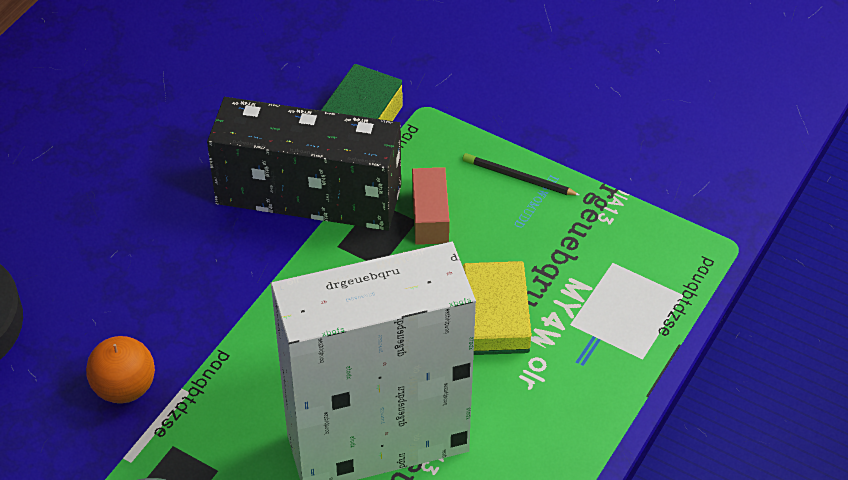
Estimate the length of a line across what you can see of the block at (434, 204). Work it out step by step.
Actual span ≈ 3.3 cm
Edges: (413, 206), (447, 204)
Span in the image = sqrt((447 - 413)^2 + (206 - 204)^2) = 34 px
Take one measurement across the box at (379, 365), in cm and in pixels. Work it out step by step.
Actual span ≈ 16.6 cm
Edges: (282, 388), (473, 345)
Span in the image = sqrt((473 - 282)^2 + (388 - 345)^2) = 196 px
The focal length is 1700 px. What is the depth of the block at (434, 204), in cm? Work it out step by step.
Distance from the camera = focal length * actual span / span in the image = 1700 * 3.3 / 34 = 165.0 cm
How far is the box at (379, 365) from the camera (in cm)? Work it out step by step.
Distance from the camera = focal length * actual span / span in the image = 1700 * 16.6 / 196 = 144.0 cm
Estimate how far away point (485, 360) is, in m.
1.591
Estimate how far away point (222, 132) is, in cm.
164.5
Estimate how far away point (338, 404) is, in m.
1.409
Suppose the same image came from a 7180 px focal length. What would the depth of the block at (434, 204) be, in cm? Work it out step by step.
Distance from the camera = focal length * actual span / span in the image = 7180 * 3.3 / 34 = 696.9 cm
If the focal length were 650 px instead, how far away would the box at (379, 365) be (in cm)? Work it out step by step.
Distance from the camera = focal length * actual span / span in the image = 650 * 16.6 / 196 = 55.1 cm
